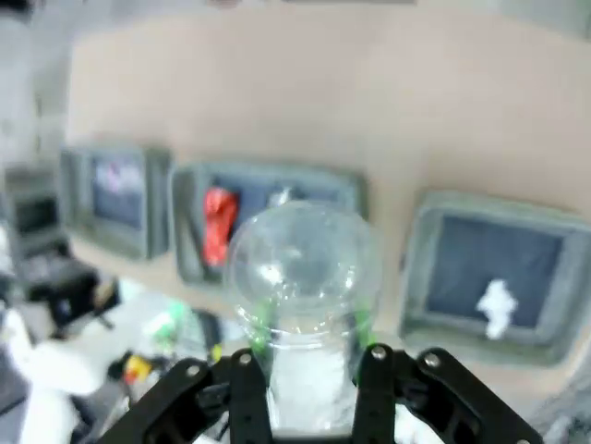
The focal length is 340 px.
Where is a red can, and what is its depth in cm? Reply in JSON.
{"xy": [217, 223], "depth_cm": 53.8}
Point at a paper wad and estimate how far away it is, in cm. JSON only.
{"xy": [496, 306], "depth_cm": 42.2}
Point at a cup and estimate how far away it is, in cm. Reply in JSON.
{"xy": [305, 268], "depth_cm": 10.8}
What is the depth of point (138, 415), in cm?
8.3
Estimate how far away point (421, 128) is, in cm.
43.6
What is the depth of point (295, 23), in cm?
45.5
